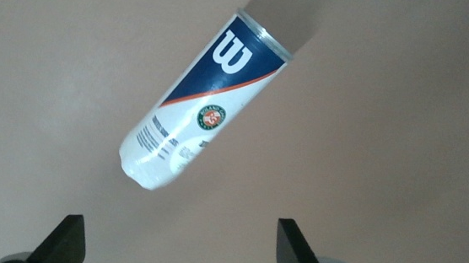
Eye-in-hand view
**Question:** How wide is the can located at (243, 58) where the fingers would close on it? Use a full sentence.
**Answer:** Side to side, the width of the can located at (243, 58) is about 6.7 centimetres.

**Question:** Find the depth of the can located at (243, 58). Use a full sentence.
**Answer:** The photo places the can located at (243, 58) at a depth of 30.1 centimetres.

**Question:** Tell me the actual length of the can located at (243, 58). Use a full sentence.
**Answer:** In the real world, the longest dimension of the can located at (243, 58) is about 20.9 centimetres.

